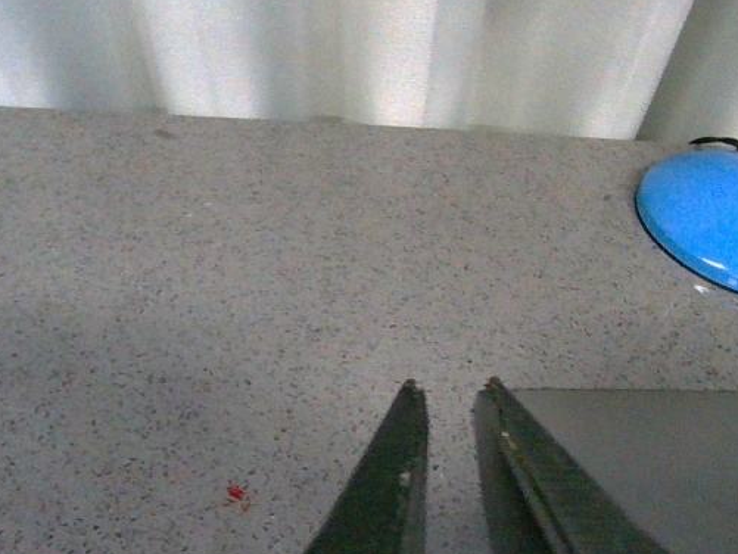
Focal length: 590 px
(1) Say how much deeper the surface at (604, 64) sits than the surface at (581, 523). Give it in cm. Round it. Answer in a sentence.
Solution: Taking the surface at (581, 523) as the reference, the surface at (604, 64) is farther away by 35 centimeters.
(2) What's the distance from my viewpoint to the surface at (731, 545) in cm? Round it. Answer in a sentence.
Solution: The camera is separated from the surface at (731, 545) by 22 centimeters.
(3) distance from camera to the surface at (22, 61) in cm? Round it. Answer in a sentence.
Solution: The surface at (22, 61) lies at roughly 41 centimeters from the camera.
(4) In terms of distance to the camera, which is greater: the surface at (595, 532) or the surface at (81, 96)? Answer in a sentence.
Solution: Between the surface at (595, 532) and the surface at (81, 96), the greater distance from the camera belongs to the surface at (81, 96).
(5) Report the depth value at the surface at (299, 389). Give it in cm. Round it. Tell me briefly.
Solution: The depth of the surface at (299, 389) is 27 centimeters.
